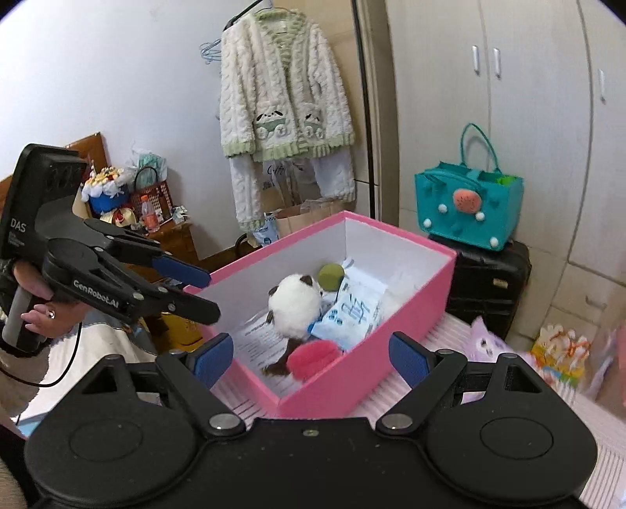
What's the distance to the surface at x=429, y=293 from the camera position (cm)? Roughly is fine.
approx. 32 cm
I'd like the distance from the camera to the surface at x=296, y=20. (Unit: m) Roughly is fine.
approx. 0.85 m
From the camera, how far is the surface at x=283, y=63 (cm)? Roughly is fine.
approx. 92 cm
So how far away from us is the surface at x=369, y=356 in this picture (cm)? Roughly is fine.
approx. 27 cm
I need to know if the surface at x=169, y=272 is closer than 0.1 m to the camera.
no
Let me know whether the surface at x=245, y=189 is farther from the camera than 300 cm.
no
